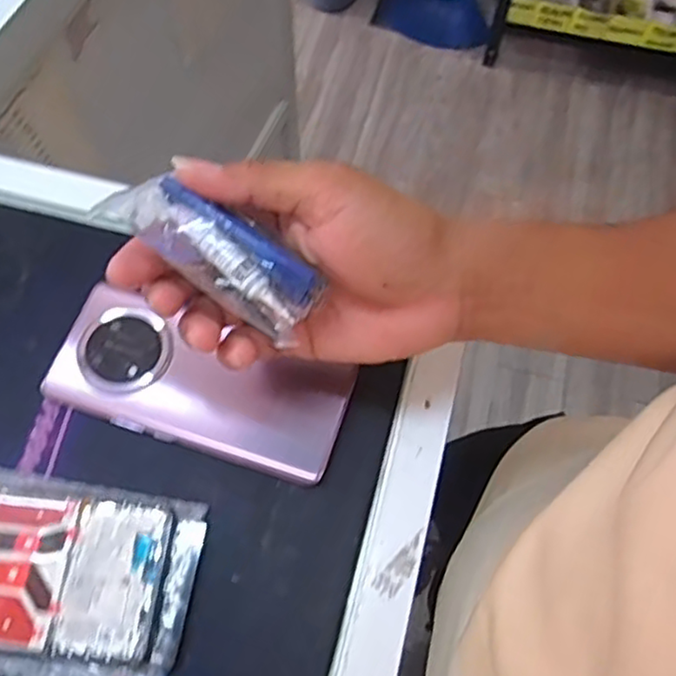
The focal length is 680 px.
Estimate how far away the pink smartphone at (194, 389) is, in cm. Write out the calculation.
Edge pixels: (66, 339), (339, 429)
Physical span parallel to the image plane ≈ 15.9 cm
Span in the image = sqrt((339 - 66)^2 + (429 - 339)^2) = 287 px
Distance from the camera = focal length * physical span / span in the image = 680 * 15.9 / 287 = 37.7 cm
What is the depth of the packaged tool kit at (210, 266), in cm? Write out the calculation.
Edge pixels: (118, 191), (302, 320)
Physical span parallel to the image plane ≈ 9.6 cm
Span in the image = sqrt((302 - 118)^2 + (320 - 191)^2) = 225 px
Distance from the camera = focal length * physical span / span in the image = 680 * 9.6 / 225 = 29.0 cm
